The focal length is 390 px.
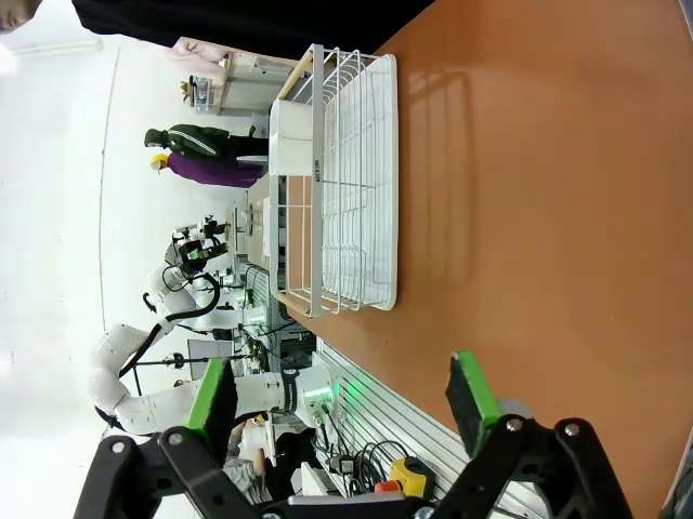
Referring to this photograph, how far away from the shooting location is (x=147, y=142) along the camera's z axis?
3676mm

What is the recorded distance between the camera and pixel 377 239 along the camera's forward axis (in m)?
0.677

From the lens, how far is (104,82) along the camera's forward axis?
3602 mm

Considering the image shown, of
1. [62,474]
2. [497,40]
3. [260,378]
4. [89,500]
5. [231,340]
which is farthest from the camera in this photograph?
[62,474]

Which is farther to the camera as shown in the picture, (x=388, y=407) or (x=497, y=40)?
(x=388, y=407)

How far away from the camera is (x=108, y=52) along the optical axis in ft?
11.741

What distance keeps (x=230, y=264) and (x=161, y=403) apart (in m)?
3.407

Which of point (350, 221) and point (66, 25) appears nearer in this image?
point (350, 221)

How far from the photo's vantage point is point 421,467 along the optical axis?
0.673 metres

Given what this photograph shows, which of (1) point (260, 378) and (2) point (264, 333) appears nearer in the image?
(1) point (260, 378)

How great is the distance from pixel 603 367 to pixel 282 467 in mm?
2566

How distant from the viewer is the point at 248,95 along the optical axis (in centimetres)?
459.0

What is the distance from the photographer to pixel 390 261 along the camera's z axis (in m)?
0.611

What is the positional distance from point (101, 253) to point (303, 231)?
364.5 cm

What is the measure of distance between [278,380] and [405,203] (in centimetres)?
69.4

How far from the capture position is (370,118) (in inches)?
26.92

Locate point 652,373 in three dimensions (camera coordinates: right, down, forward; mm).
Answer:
(238, 83, 236)

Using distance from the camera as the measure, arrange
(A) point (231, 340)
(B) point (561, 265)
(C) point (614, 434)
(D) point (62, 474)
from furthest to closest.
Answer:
(D) point (62, 474), (A) point (231, 340), (B) point (561, 265), (C) point (614, 434)

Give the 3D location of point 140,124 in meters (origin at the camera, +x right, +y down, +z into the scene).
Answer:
(-2.349, -1.619, 3.861)

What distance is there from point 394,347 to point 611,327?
380 millimetres

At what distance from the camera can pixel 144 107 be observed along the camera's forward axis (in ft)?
12.682

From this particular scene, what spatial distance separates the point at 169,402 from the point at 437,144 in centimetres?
94.0

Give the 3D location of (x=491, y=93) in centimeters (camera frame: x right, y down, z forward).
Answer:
(16.7, -20.3, 41.1)
